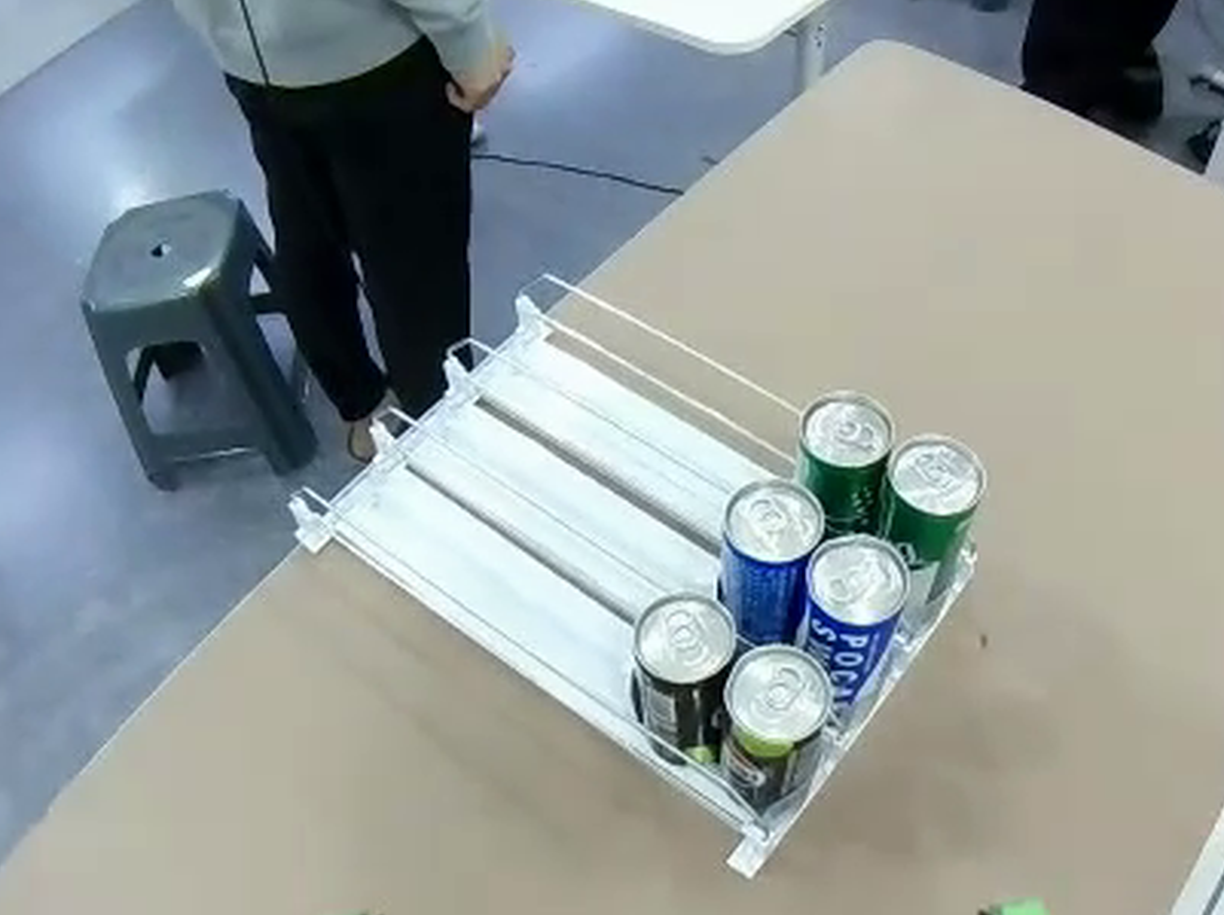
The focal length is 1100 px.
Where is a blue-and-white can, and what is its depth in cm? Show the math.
Pixel: (856, 581)
Endpoints: (807, 621), (896, 629)
Apparent span = sqrt((896 - 807)^2 + (629 - 621)^2) = 89 px
Actual span ≈ 4.4 cm
Depth = focal length * actual span / apparent span = 1100 * 4.4 / 89 = 54.4 cm
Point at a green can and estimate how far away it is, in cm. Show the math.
Pixel: (843, 428)
Endpoints: (801, 461), (886, 466)
Apparent span = sqrt((886 - 801)^2 + (466 - 461)^2) = 85 px
Actual span ≈ 4.6 cm
Depth = focal length * actual span / apparent span = 1100 * 4.6 / 85 = 59.5 cm
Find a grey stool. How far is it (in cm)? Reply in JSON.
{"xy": [166, 303], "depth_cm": 151.8}
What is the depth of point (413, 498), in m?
0.729
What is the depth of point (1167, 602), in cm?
69.2
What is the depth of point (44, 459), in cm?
187.7
